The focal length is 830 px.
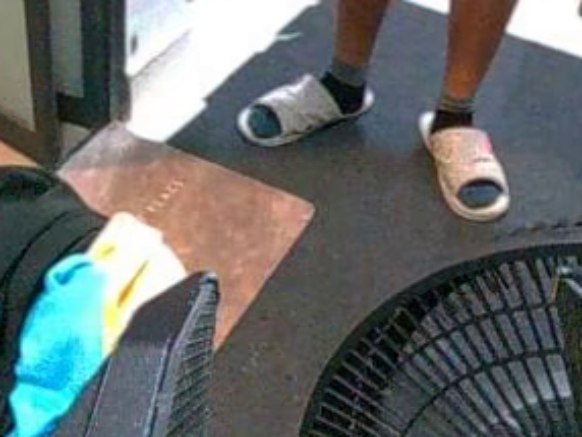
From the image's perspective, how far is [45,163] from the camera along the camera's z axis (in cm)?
121.4

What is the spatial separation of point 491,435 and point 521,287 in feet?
0.266

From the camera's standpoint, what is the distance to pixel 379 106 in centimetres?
145.5

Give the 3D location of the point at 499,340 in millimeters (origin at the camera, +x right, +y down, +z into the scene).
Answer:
(93, 54, 368)

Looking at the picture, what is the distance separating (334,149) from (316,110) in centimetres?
7.0

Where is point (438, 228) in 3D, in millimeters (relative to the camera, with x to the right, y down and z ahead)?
(222, 15, 1241)

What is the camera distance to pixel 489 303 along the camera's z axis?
36.2 centimetres

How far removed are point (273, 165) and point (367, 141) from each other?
0.595ft

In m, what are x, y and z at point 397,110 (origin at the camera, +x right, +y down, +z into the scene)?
(0.189, -0.192, 1.453)

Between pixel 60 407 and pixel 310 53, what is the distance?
1.252m

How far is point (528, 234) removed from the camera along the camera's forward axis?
0.341 m

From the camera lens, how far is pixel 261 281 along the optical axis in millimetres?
1108

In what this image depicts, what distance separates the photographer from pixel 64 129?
1.268 m

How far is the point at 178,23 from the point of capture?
137.9 cm

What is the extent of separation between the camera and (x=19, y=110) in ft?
3.969

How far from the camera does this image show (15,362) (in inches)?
15.09
